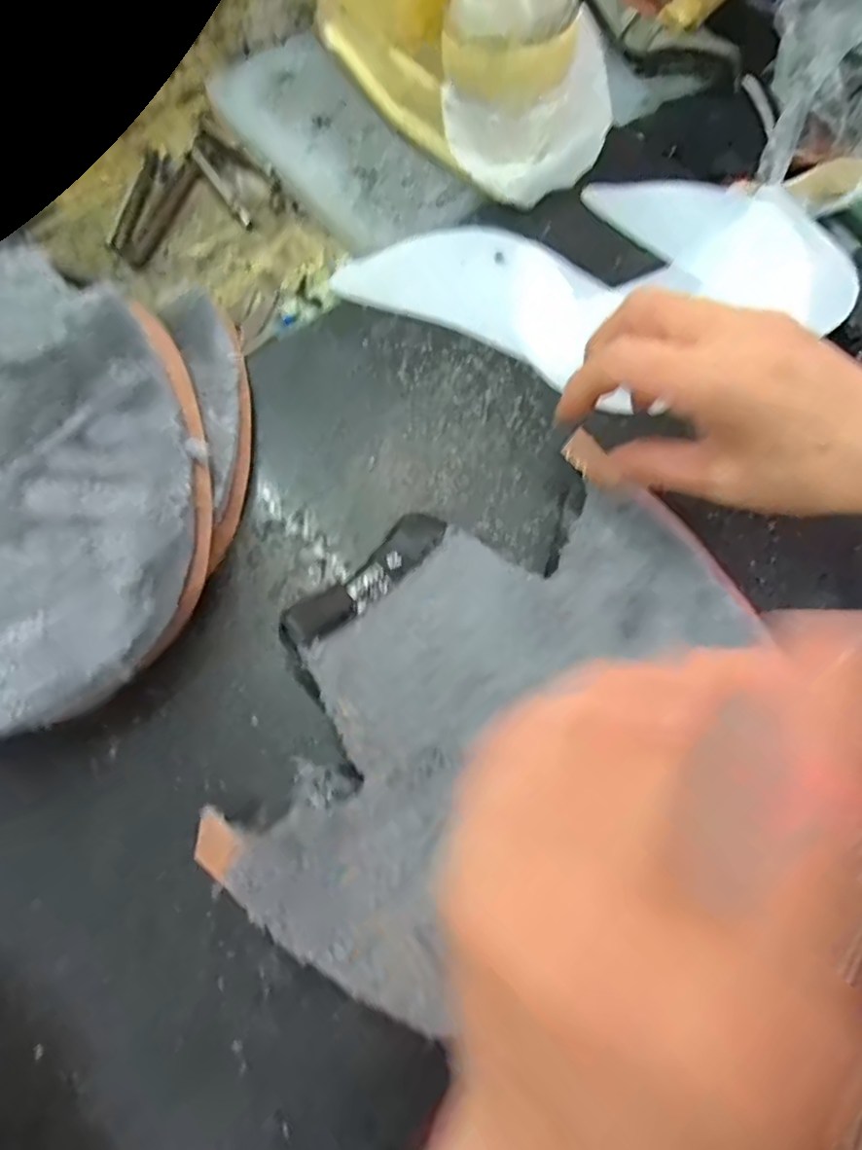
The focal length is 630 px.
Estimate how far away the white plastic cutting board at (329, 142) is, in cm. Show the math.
Opposite edges: (245, 58), (427, 232)
Real size ≈ 16.0 cm
Size in pixels = √((427 − 245)² + (232 − 58)²) = 252 px
Distance from the camera = focal length × real size / size in pixels = 630 × 16.0 / 252 = 40.0 cm
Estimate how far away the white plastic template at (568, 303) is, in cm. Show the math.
Opposite edges: (342, 297), (798, 204)
Real size ≈ 25.7 cm
Size in pixels = √((798 − 342)² + (297 − 204)²) = 465 px
Distance from the camera = focal length × real size / size in pixels = 630 × 25.7 / 465 = 34.8 cm
